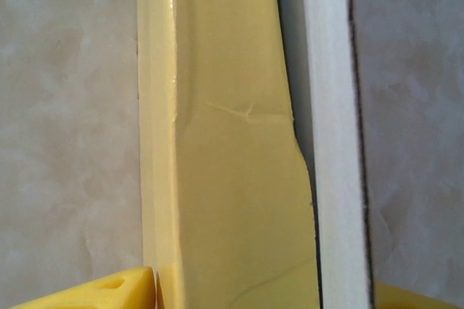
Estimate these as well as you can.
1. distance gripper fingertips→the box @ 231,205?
39 mm
